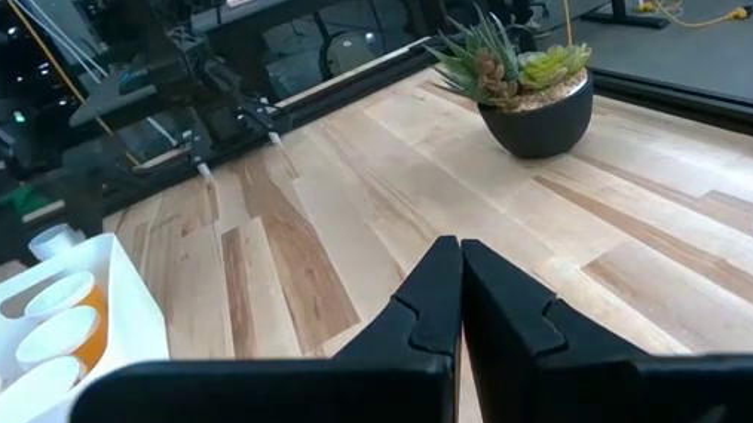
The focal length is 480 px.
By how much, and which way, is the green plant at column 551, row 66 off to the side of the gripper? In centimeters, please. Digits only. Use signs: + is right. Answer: 10.1
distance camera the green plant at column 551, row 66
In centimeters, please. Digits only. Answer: 40.6
